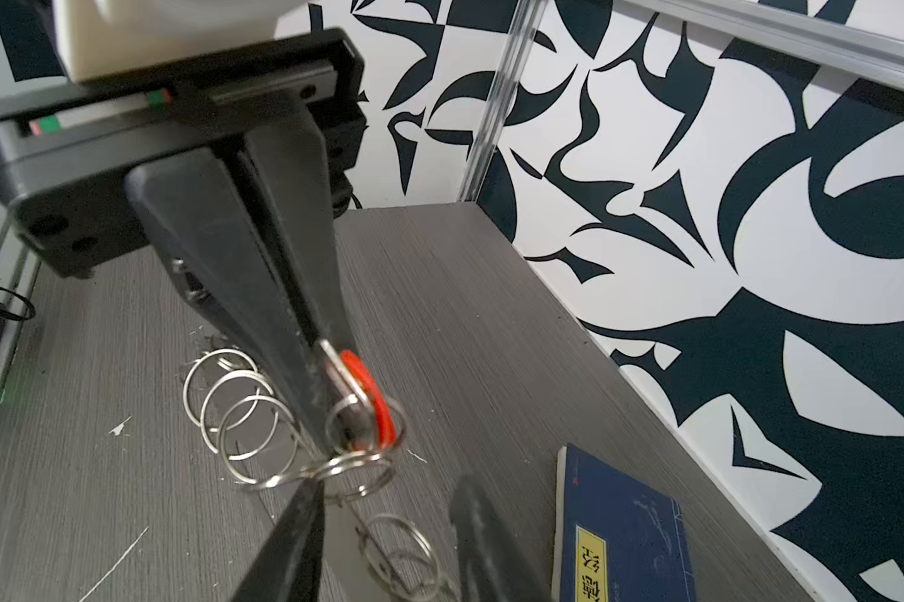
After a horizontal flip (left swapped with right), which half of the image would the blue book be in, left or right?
Left
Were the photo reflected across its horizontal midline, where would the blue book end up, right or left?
Right
